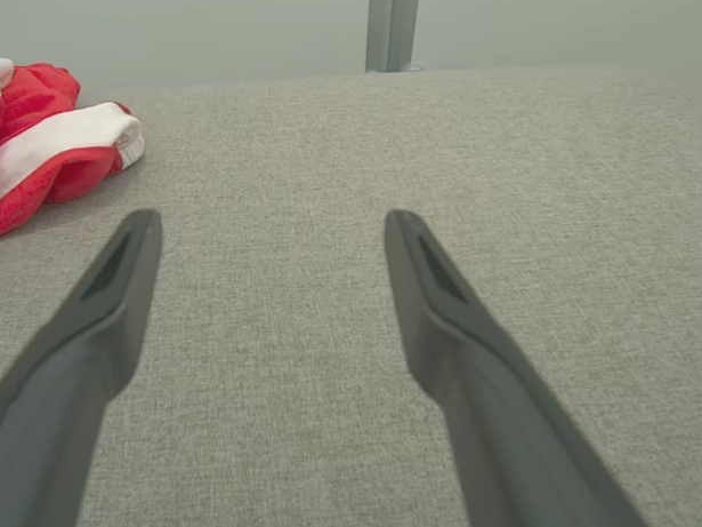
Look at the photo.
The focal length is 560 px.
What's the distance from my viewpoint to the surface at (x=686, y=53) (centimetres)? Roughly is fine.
Roughly 89 centimetres.
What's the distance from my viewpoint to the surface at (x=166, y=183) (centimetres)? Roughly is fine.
Roughly 31 centimetres.
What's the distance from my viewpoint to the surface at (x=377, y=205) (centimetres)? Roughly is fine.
Roughly 30 centimetres.
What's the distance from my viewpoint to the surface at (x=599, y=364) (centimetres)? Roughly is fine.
Roughly 24 centimetres.
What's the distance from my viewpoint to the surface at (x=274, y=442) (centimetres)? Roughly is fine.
Roughly 20 centimetres.
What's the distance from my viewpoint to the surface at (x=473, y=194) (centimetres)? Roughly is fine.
Roughly 31 centimetres.
